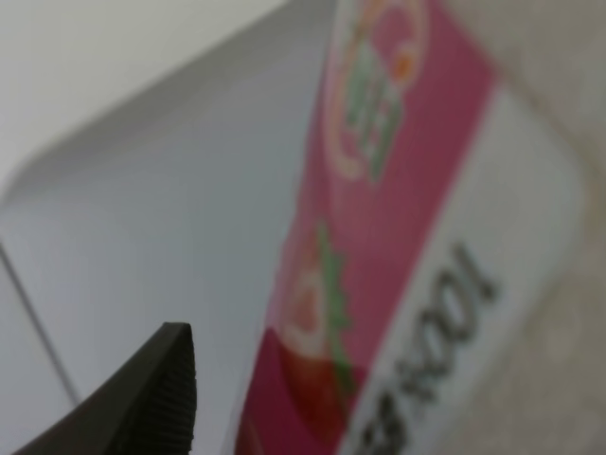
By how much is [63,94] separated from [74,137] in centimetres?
2.7

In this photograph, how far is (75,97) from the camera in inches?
11.53

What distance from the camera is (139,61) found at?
0.294 metres

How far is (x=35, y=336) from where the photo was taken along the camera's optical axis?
0.336 meters

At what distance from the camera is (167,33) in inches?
11.34

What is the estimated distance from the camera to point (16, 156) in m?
0.306

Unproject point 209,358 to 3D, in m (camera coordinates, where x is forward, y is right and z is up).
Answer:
(0.319, -0.051, -0.071)

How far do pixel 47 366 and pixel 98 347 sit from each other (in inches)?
1.40

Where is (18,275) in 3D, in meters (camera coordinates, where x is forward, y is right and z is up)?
(0.330, -0.162, -0.025)

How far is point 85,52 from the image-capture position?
272 millimetres

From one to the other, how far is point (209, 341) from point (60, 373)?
9.5 centimetres

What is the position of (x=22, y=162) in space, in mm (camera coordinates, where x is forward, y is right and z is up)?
(309, -150, 37)

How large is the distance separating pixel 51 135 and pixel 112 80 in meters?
0.044

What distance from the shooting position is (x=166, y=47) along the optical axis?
0.295 m

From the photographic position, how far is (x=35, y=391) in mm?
341

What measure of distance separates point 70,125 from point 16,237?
7.4 cm

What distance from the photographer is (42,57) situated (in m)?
0.260
